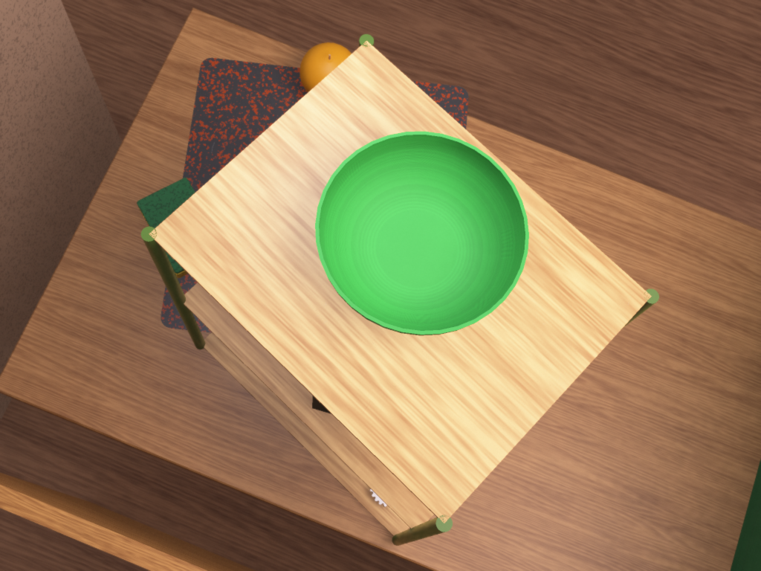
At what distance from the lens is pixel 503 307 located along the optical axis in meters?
0.835

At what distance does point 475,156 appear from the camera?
82.3 cm

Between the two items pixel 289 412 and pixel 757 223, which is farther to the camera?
pixel 757 223

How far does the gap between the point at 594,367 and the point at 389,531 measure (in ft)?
1.101

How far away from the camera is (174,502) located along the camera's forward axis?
195.8 centimetres

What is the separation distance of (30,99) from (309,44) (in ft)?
2.780

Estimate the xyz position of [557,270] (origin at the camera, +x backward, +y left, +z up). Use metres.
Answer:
(-0.848, -0.153, 0.013)

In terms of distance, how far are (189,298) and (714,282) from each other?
27.63 inches

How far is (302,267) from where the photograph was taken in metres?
0.832

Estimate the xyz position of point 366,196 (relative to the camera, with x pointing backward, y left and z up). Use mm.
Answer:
(-840, 12, 76)

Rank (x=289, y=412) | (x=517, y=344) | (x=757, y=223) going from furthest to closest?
(x=757, y=223)
(x=289, y=412)
(x=517, y=344)

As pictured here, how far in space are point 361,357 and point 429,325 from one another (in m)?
0.063

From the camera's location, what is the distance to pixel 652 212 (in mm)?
1328

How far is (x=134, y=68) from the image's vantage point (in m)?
2.217

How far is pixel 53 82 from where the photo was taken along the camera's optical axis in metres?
1.617

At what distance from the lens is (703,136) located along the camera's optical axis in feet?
7.455

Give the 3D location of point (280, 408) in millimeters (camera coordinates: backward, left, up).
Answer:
(-1212, 123, -152)

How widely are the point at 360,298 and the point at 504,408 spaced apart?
0.149 metres

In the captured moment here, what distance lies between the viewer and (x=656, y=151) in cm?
225.3

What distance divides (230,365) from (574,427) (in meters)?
0.438

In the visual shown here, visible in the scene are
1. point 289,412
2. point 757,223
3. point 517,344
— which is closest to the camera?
point 517,344

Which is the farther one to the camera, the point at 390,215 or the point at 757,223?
the point at 757,223
